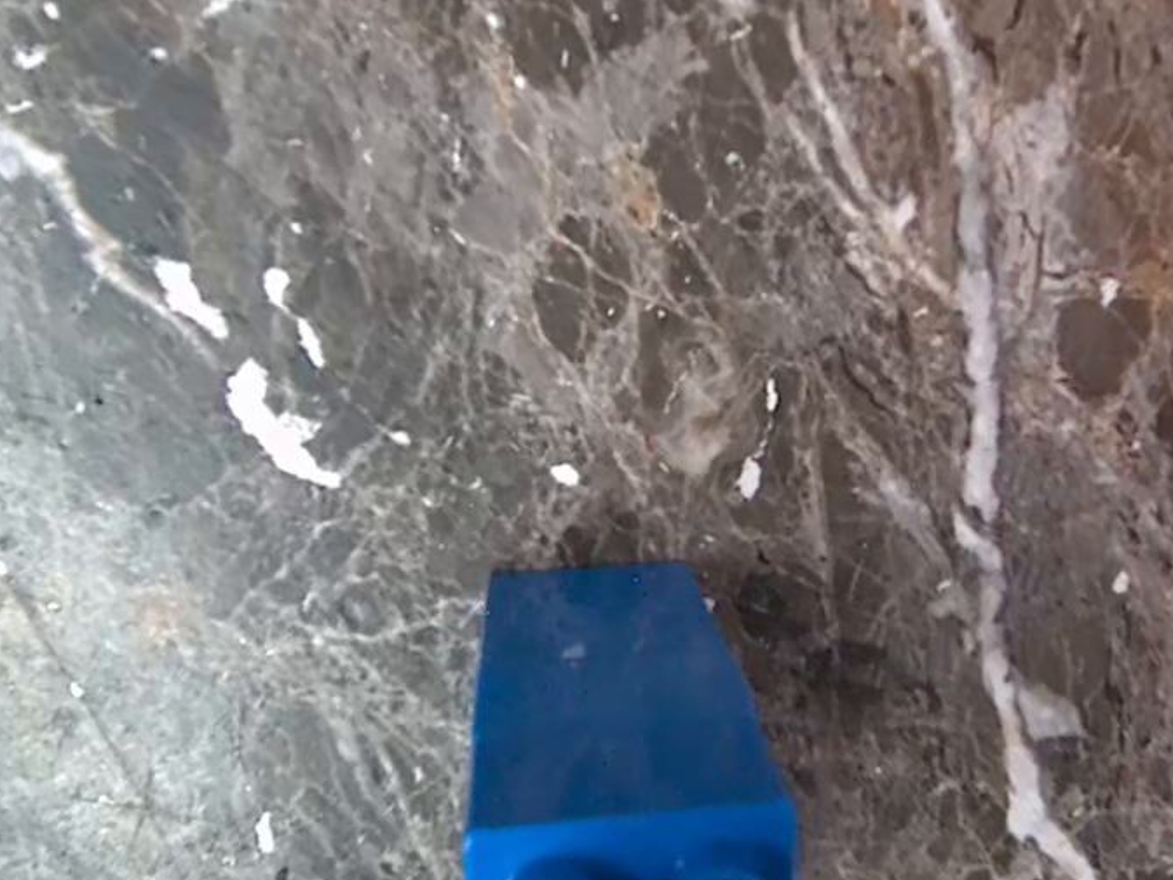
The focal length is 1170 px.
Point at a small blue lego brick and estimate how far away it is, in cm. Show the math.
Position in the image: (626, 786)
Edge pixels: (471, 797), (779, 778)
Size in the image = √((779 - 471)² + (797 - 778)²) = 309 px
Real size ≈ 3.2 cm
Depth = focal length · real size / size in the image = 1170 · 3.2 / 309 = 12.1 cm
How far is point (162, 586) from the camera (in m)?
0.176
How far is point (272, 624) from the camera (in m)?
0.180
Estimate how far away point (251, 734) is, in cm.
18.2
